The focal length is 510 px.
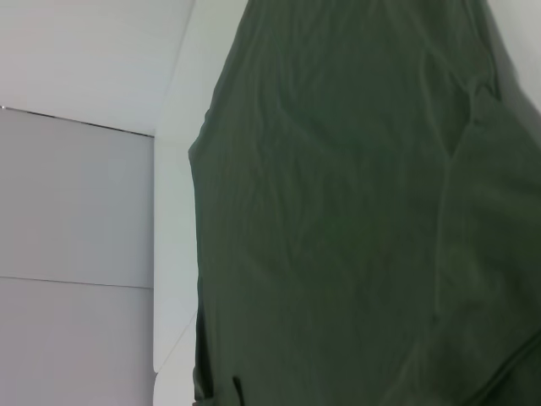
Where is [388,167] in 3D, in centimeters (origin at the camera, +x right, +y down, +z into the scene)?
(6.8, -2.2, 31.1)

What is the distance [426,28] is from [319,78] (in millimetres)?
136

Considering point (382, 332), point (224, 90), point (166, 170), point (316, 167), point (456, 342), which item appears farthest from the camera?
point (166, 170)

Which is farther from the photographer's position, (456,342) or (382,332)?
(382,332)

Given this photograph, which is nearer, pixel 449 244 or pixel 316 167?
pixel 449 244

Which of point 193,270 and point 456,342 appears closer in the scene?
point 456,342

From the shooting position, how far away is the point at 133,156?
46.52 inches

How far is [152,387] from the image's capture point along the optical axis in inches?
36.02

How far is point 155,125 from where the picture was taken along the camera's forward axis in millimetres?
1206

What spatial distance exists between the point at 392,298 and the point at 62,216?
889 millimetres

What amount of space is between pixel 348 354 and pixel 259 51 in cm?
37.2

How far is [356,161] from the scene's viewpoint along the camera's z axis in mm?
347

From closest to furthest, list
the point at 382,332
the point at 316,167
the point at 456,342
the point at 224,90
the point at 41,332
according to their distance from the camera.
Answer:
the point at 456,342
the point at 382,332
the point at 316,167
the point at 224,90
the point at 41,332

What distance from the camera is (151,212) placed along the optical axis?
1125mm

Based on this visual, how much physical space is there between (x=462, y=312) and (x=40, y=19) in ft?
3.206

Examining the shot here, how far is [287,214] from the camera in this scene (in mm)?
440

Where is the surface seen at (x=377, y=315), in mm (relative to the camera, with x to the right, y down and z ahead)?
(60, 65, 301)

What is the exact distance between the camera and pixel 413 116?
296 millimetres

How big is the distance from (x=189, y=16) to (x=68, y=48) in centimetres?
24.8

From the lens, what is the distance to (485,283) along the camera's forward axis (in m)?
0.222

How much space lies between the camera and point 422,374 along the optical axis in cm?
25.6

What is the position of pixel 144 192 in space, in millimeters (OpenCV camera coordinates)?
(-291, -26, 1143)

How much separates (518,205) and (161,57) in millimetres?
963
